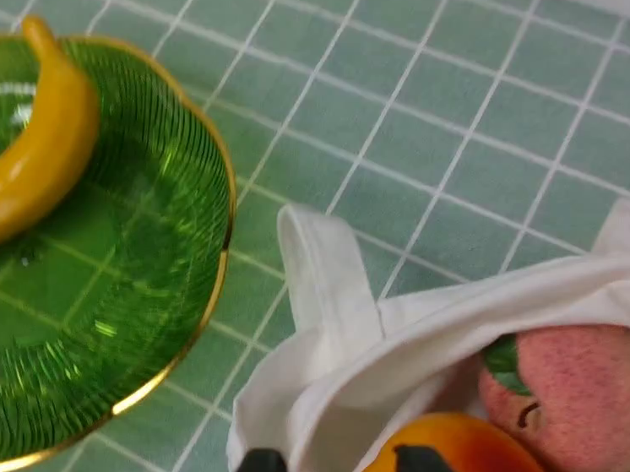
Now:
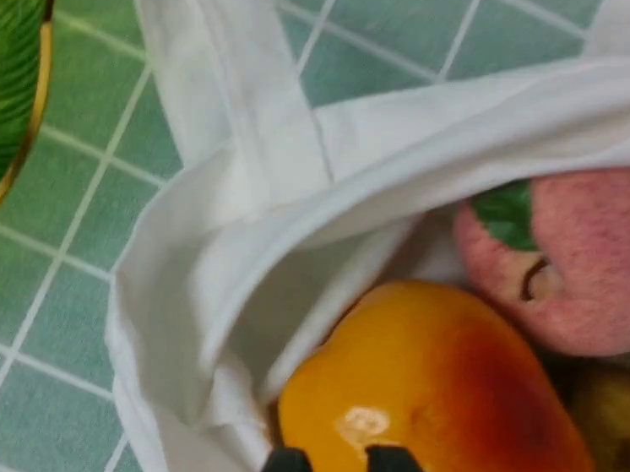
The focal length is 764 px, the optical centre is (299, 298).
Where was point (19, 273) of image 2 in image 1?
[183, 419]
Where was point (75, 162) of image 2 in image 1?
[231, 345]
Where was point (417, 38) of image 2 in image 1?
[474, 264]
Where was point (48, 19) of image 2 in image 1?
[224, 251]
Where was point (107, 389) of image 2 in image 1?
out of view
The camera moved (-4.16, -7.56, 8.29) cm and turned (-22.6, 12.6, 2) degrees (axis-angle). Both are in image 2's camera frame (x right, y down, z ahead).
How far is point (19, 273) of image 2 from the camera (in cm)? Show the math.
Same point in image 1: (183, 419)
Lens distortion: small
Corrected for the turn = (183, 419) rotated by (22.6, -12.6, -2) degrees = (-4, 118)
Shift in y = 118 - 273 = -155 px
Pixels from centre = 118 - 298 = -180 px
Depth = (focal length * move down - pixels from centre * move ahead) / shift = (764 * (-7.56) - (-180) * 8.29) / (-155) = (-5775.84 - (-1492.2)) / (-155) = -4283.64 / (-155) = 27.6 cm
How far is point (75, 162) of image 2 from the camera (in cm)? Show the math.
Same point in image 1: (231, 345)
Lens distortion: small
Corrected for the turn = (231, 345) rotated by (22.6, -12.6, -2) degrees = (40, 33)
Shift in y = 33 - 162 = -129 px
Pixels from centre = 33 - 298 = -265 px
Depth = (focal length * move down - pixels from centre * move ahead) / shift = (764 * (-7.56) - (-265) * 8.29) / (-129) = (-5775.84 - (-2196.85)) / (-129) = -3578.99 / (-129) = 27.7 cm
